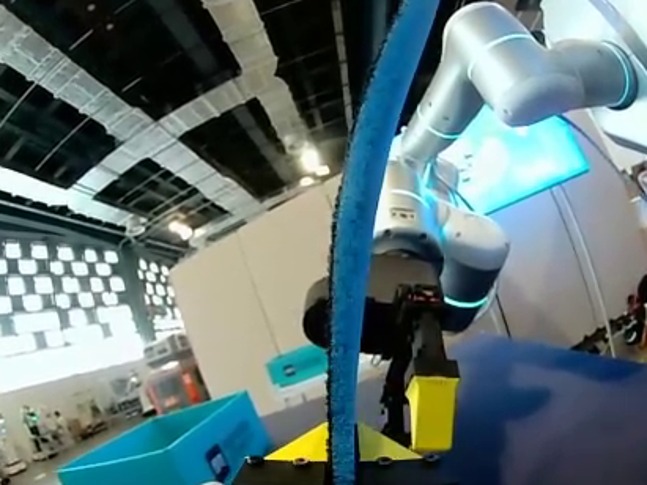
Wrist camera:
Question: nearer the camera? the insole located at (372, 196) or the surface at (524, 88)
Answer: The insole located at (372, 196) is nearer.

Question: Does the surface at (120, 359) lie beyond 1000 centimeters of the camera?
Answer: No

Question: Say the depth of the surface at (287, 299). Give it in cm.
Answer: It's roughly 240.3 centimeters from the lens.

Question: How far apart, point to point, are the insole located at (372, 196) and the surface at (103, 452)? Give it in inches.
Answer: 29.1 inches or so.

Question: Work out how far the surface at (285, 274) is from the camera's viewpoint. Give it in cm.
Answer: 242.6 centimeters, roughly.

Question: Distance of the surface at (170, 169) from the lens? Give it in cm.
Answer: Roughly 675.8 centimeters.

